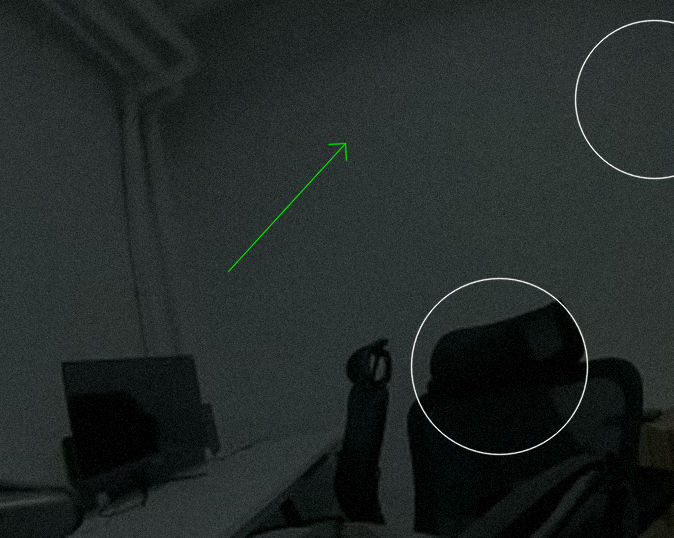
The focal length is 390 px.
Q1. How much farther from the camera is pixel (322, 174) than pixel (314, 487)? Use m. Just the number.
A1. 0.48

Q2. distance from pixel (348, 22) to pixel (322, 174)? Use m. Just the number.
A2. 1.07

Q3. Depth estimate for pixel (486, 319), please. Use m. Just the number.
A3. 1.79

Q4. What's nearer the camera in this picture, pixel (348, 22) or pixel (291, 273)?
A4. pixel (291, 273)

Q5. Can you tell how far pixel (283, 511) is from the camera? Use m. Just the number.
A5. 1.45

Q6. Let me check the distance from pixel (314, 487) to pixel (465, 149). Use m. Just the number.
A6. 1.83

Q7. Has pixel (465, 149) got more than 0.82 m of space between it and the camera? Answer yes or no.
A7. Yes

